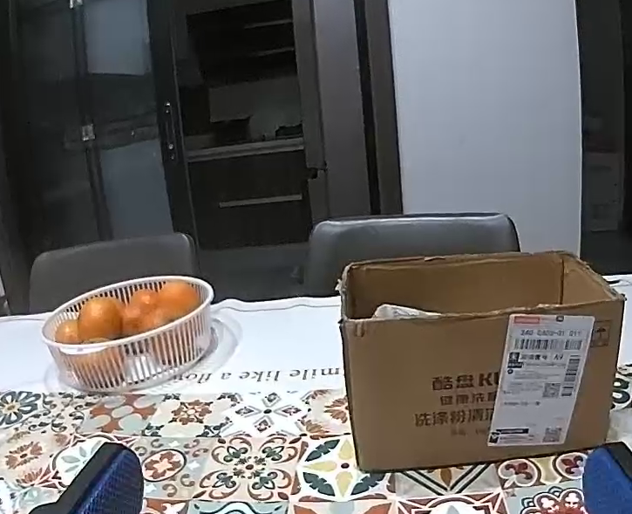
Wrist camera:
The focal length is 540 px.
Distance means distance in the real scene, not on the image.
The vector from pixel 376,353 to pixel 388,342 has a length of 1.3 cm.
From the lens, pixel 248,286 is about 305.2 cm away.
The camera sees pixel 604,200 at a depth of 337.2 cm.
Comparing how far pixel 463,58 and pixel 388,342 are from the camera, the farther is pixel 463,58.
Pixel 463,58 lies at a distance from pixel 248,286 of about 192.5 cm.
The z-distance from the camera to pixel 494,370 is 40.1 cm.
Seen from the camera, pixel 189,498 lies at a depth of 43.6 cm.
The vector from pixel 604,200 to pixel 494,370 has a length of 355.0 cm.
